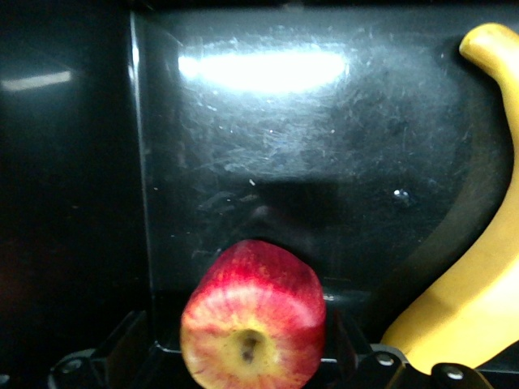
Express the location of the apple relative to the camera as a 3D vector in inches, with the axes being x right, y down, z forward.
-0.1, 1.9, 5.0
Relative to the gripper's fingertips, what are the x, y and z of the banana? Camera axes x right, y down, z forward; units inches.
4.3, -0.1, -0.5
